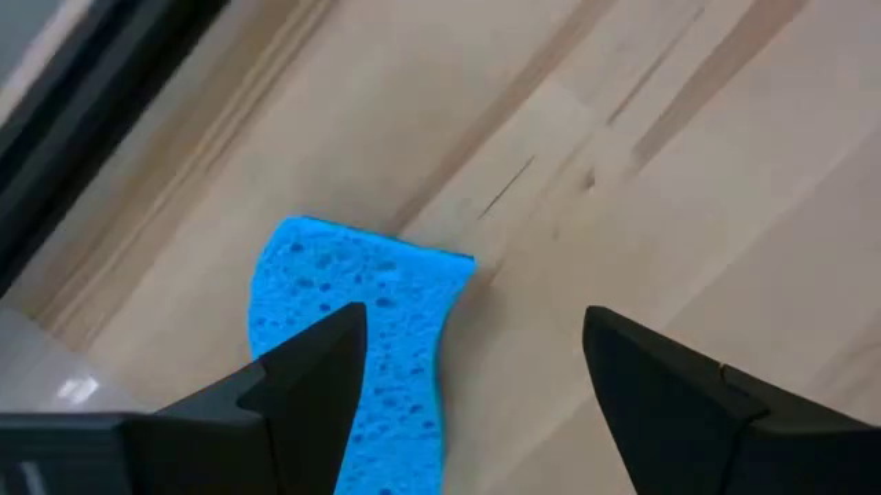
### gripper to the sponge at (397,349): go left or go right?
left

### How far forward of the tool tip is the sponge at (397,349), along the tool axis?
2.3 cm

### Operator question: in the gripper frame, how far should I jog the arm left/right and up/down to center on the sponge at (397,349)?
left: 2.5 cm and down: 2.1 cm

